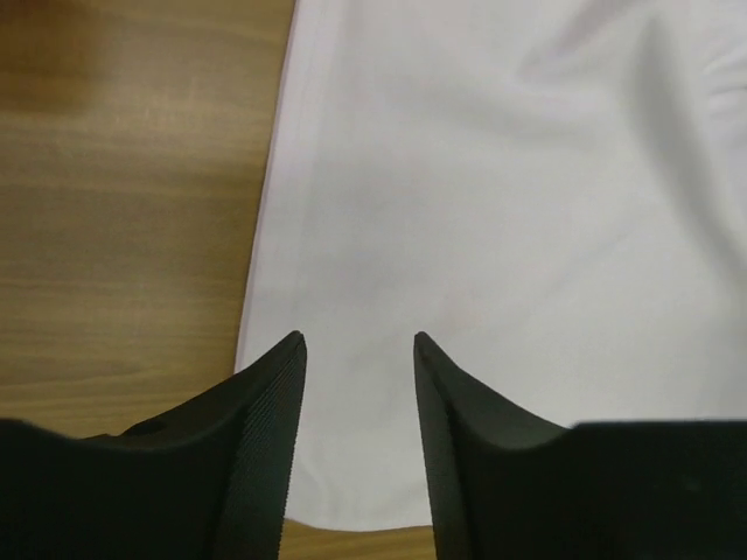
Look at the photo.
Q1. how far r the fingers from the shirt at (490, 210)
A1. about 12 centimeters

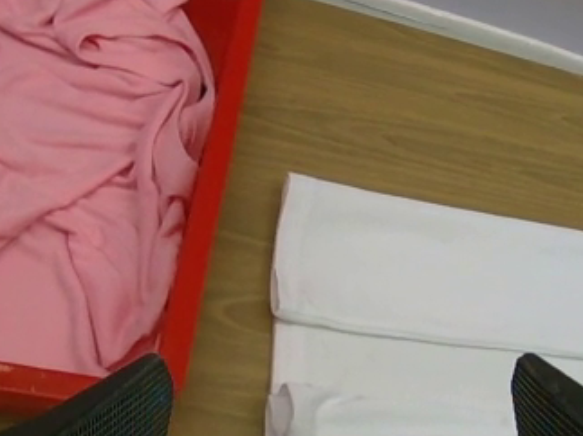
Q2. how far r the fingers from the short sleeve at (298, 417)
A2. about 23 centimeters

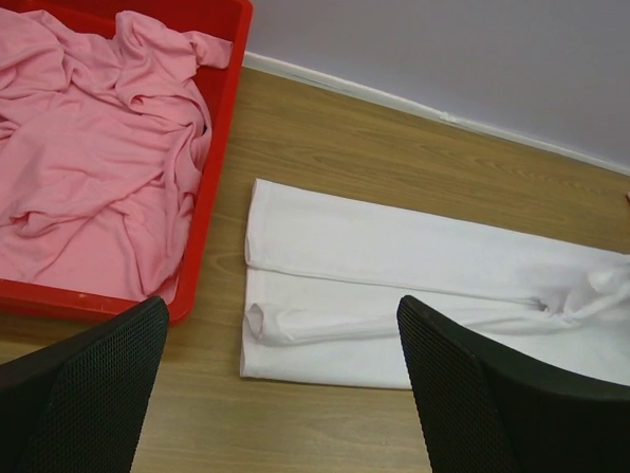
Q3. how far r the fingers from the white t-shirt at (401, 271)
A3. about 34 centimeters

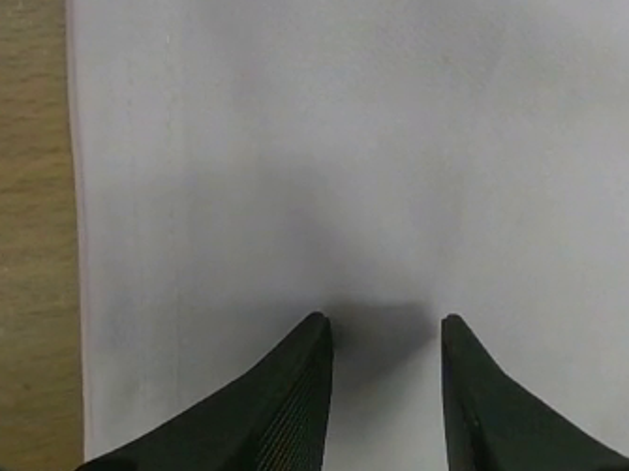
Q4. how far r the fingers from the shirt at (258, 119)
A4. about 5 centimeters

